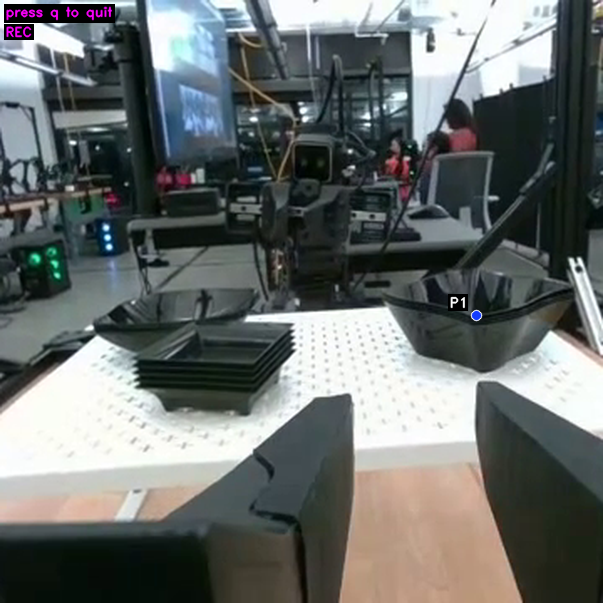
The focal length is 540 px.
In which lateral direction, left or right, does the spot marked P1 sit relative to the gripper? Right
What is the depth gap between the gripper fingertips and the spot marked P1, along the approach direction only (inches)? ~6.8 inches
